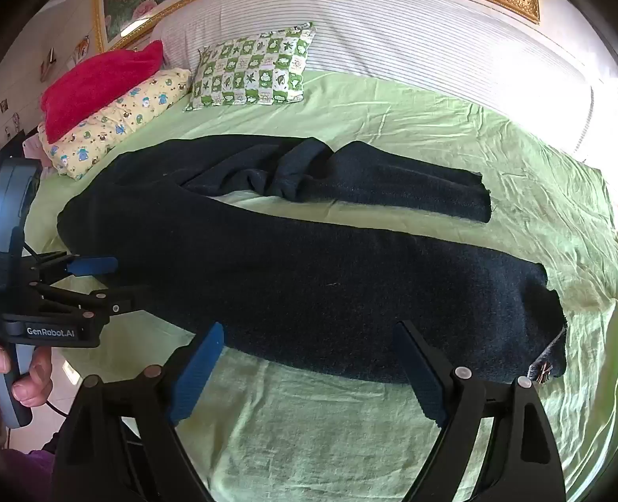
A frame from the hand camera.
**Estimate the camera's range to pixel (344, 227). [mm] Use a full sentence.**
The estimated depth of pixel (344, 227) from the camera is 201 millimeters.

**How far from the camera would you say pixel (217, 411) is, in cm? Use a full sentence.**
Pixel (217, 411) has a depth from the camera of 12.5 centimeters.

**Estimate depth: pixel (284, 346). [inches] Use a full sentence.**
Pixel (284, 346) sits 5.7 inches from the camera.

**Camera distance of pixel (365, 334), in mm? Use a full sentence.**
Pixel (365, 334) appears at a camera distance of 142 millimeters.

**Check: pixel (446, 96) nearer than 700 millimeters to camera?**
yes

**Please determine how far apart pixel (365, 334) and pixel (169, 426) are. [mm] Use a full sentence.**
The Euclidean distance from pixel (365, 334) to pixel (169, 426) measures 122 millimeters.

